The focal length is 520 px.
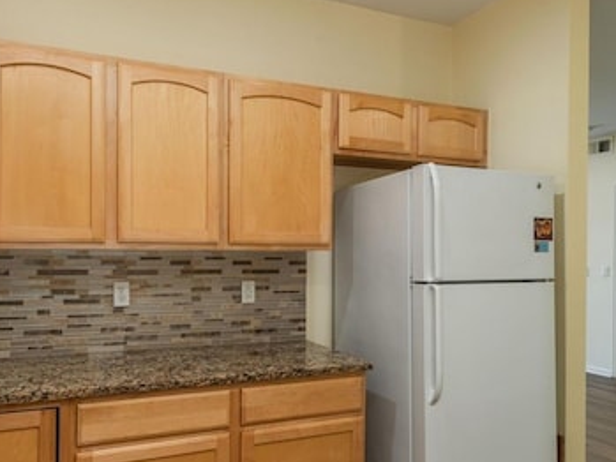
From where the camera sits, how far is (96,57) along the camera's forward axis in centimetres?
204

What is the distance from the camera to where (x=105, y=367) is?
1981 mm

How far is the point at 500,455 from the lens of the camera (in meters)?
2.24

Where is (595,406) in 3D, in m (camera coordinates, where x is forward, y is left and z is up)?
(4.68, -2.53, -1.56)

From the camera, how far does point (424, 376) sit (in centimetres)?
212

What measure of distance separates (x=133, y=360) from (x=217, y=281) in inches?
22.7

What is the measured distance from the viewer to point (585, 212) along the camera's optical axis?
2.54 metres

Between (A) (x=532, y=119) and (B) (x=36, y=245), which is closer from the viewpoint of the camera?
(B) (x=36, y=245)

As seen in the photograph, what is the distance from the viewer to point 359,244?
257 cm

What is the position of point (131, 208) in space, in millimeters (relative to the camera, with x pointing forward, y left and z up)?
(2053, 704, 84)

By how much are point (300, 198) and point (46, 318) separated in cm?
122

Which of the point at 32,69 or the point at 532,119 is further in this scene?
the point at 532,119

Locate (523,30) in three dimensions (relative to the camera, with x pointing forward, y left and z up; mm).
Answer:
(2757, -1077, 1002)

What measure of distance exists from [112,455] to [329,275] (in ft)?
4.71

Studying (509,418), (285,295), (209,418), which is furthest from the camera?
(285,295)

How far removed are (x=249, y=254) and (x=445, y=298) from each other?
3.20 ft

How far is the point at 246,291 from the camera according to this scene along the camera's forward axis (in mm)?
2588

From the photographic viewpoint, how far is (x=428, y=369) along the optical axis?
2119 millimetres

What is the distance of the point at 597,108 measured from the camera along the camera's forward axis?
5.05 meters

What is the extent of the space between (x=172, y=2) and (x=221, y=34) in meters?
0.27

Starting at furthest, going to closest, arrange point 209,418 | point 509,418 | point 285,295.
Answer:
point 285,295
point 509,418
point 209,418

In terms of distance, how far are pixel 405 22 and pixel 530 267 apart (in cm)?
161
